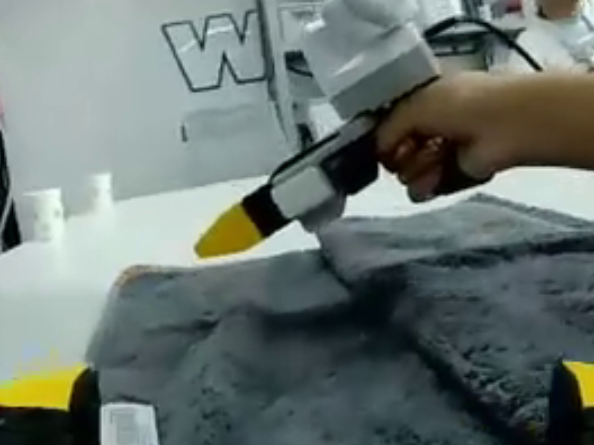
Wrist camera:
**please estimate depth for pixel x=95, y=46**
~2.24 metres

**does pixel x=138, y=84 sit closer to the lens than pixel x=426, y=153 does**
No

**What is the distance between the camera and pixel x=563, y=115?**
~0.22 metres

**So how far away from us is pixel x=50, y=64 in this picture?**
~2.22 metres

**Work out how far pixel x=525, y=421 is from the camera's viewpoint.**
~0.14 metres

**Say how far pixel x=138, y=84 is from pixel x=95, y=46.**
~0.32 metres

